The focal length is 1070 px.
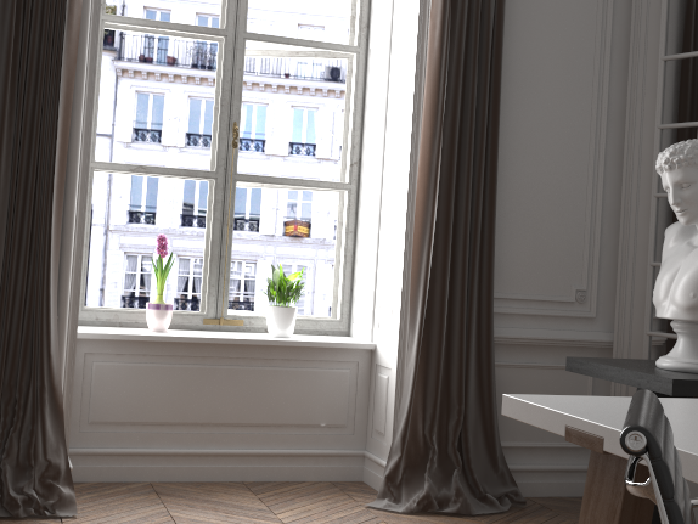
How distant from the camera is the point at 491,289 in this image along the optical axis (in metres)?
5.08

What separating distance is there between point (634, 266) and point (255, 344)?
1.89 meters

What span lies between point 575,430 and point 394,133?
282cm

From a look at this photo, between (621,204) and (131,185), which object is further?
(131,185)

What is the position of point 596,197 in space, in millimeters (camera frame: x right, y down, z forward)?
(1246, -326, 5415)

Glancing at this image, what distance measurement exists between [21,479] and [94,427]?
659 mm

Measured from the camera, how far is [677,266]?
4.29 meters

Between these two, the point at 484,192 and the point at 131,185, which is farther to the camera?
the point at 131,185

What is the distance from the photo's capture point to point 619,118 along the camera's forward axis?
5.45m

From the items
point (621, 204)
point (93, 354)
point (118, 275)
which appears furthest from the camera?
point (118, 275)

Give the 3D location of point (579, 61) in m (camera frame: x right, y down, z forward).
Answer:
(1.16, -1.01, 5.37)

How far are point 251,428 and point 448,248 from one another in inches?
51.2

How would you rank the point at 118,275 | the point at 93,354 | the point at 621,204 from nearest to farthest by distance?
the point at 93,354 → the point at 621,204 → the point at 118,275

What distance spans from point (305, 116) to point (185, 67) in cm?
102

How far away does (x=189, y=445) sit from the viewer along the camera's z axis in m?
5.14

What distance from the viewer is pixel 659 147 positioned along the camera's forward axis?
5197mm

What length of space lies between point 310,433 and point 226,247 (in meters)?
1.03

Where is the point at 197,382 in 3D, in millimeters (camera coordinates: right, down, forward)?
(-723, 573, 5148)

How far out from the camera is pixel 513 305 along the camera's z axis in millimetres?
5286

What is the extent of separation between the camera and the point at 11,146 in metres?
4.45

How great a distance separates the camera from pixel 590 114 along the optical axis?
17.7ft

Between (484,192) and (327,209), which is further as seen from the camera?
(327,209)

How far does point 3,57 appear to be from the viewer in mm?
4408
